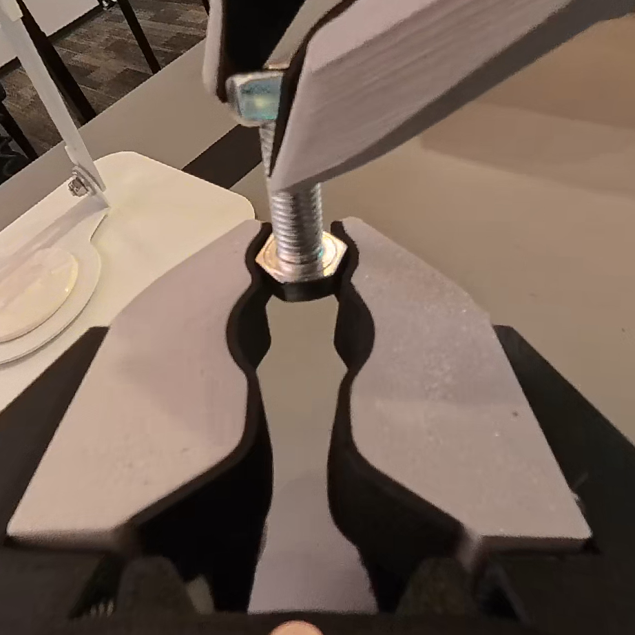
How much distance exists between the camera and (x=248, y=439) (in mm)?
75

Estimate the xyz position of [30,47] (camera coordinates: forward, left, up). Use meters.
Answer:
(0.229, 0.126, 0.119)

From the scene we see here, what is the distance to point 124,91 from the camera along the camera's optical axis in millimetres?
3105

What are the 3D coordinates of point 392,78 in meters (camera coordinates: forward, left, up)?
(0.066, -0.009, 0.030)

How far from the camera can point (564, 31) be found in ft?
0.20

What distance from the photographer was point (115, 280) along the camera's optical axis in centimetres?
28.3

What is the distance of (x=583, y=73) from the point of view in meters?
0.29

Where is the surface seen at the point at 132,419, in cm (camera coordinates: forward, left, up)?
(7.7, 2.6, -1.4)

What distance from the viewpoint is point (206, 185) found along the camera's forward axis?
1.028ft

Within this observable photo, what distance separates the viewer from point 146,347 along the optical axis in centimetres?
8.8

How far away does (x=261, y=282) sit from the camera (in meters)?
0.11

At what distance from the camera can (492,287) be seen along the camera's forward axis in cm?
22.3
